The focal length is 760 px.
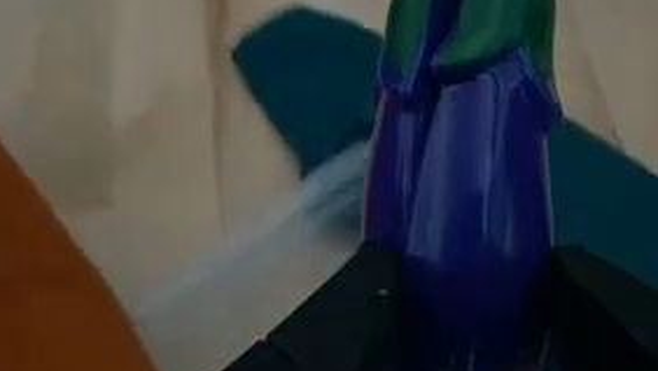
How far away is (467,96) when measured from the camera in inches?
3.68

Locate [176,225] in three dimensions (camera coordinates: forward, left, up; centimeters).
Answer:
(33.1, 6.4, -1.7)

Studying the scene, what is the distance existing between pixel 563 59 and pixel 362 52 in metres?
0.10

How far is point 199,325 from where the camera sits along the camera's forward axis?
0.31m

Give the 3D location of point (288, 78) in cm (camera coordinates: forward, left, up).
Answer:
(35.8, 1.8, 5.1)

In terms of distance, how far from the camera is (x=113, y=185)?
13.46 inches

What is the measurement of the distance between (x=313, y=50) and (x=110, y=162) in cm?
10.6

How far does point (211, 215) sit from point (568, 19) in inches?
8.06

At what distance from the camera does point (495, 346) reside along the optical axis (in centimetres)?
9.4

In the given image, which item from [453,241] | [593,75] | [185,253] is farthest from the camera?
[593,75]

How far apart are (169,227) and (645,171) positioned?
20.4 centimetres

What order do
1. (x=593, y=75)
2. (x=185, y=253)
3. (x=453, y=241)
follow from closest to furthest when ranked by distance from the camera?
(x=453, y=241)
(x=185, y=253)
(x=593, y=75)

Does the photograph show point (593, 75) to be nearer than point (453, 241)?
No

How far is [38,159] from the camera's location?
1.146 feet

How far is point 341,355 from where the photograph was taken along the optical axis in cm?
7.2

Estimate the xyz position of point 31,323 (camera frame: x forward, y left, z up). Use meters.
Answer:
(0.223, 0.083, -0.038)

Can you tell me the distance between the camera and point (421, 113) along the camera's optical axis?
9.6 centimetres

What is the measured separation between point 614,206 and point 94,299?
0.19 metres

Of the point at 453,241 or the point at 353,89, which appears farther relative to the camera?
the point at 353,89

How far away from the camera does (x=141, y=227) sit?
331mm

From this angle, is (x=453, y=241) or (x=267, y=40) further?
(x=267, y=40)

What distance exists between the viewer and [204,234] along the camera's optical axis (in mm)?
329
